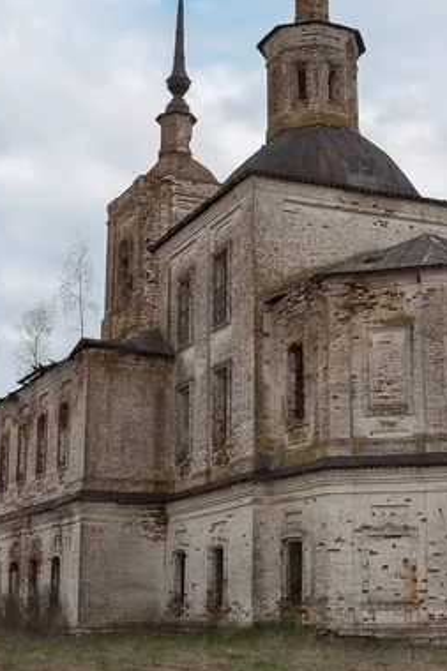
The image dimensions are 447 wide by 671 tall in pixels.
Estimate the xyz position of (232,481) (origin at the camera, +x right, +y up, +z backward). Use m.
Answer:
(0.18, -2.88, -21.41)

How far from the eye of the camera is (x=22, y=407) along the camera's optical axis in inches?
1191

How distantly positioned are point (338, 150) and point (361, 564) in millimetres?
9846

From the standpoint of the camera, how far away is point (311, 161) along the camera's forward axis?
23650 mm

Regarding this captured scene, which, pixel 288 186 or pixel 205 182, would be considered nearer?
pixel 288 186

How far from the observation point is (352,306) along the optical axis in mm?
19842

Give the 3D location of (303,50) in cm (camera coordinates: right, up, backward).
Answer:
(194, 698, -2596)

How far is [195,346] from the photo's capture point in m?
24.5

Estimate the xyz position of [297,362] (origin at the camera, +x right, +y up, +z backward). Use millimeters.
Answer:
(1469, -541, -21263)

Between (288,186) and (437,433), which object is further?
(288,186)

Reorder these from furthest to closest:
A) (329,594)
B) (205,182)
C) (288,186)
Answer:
(205,182)
(288,186)
(329,594)

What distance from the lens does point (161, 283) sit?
26.9 metres

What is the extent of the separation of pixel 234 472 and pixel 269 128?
9.23m

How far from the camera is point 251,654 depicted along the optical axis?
16081 millimetres

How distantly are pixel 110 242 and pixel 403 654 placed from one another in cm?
1945

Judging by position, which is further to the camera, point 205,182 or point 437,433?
point 205,182

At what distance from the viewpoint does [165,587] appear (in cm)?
2440

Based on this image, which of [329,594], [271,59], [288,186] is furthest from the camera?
[271,59]

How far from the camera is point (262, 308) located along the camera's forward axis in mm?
21671

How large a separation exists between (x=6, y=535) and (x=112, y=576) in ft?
22.4

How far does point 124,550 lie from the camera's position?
965 inches

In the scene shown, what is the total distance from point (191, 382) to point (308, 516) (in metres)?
5.87

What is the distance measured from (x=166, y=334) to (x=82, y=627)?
23.2 feet
